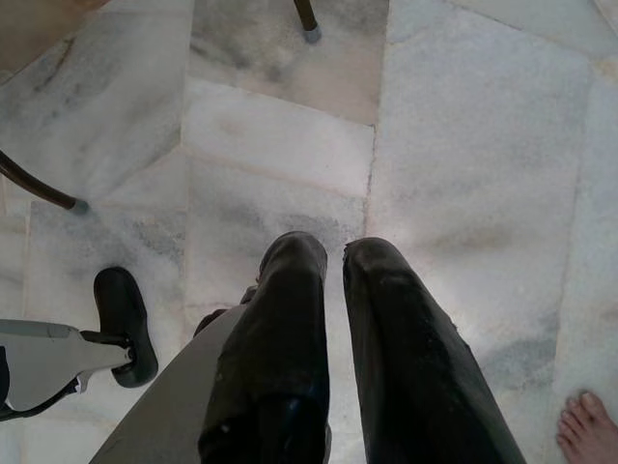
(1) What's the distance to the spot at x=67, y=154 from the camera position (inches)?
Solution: 25 in
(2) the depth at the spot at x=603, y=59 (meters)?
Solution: 0.61 m
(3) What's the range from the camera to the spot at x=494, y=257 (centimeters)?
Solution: 63 cm
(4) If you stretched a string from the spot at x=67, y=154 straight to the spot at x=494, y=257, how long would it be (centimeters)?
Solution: 72 cm
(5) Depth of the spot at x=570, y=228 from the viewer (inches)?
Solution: 25 in
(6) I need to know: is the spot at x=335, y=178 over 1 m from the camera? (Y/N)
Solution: N
